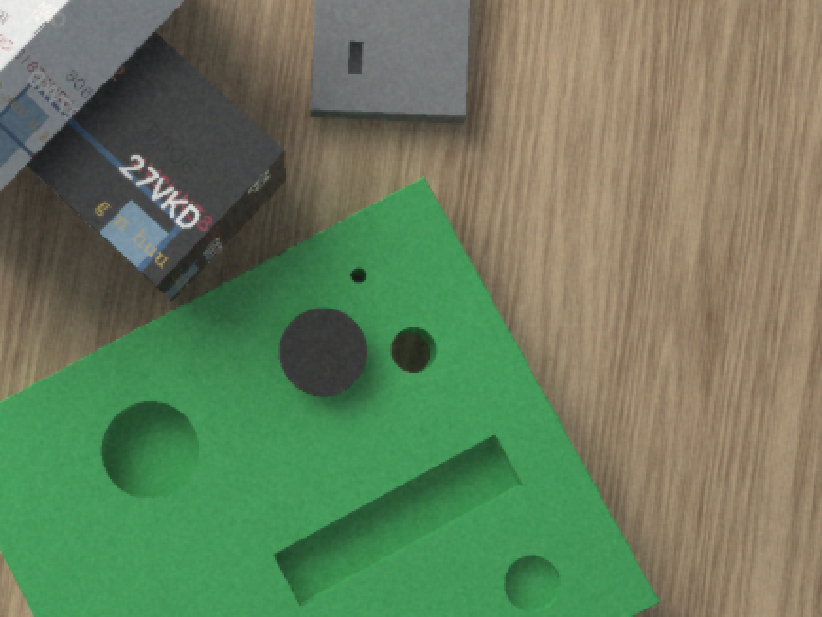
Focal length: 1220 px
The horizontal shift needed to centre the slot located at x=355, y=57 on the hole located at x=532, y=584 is 19 centimeters.
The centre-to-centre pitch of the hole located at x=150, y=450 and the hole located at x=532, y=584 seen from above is 13 centimeters.
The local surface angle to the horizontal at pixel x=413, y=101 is 0°.
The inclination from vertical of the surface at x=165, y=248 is 90°.
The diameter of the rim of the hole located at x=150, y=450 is 3 centimeters.
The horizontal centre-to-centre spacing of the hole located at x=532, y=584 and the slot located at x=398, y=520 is 5 centimeters.
